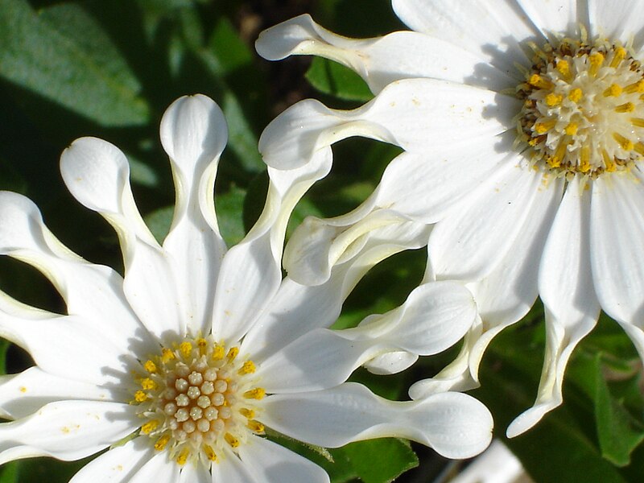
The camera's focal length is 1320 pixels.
The flower disc floret located at (198, 399) is at a depth of 0.136 metres.
The distance separating the curled petal located at (390, 120) and the flower disc floret located at (198, 399) is roughly 0.035 metres.
In this image, the depth of the surface at (404, 411) is roughly 0.124 metres.
Straight-line distance, the white petal located at (563, 298) to the surface at (436, 146): 0.020 metres.
